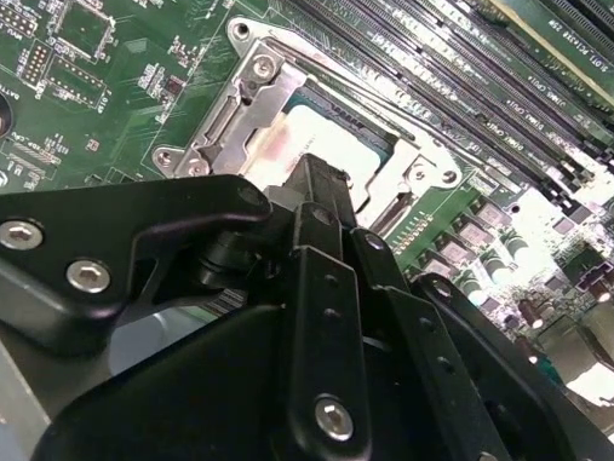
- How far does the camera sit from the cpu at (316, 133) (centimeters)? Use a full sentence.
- The z-distance from the camera to the cpu at (316, 133) is 17 cm.
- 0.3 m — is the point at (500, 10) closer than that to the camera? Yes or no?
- Yes.
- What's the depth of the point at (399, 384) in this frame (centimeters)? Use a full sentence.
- The range from the camera to the point at (399, 384) is 9 cm.
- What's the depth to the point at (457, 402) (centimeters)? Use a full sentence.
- In camera coordinates, the point at (457, 402) has a depth of 8 cm.
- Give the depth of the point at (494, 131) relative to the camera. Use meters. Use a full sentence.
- Looking through the camera, the point at (494, 131) is about 0.18 m away.
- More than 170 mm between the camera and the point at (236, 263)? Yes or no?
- No.
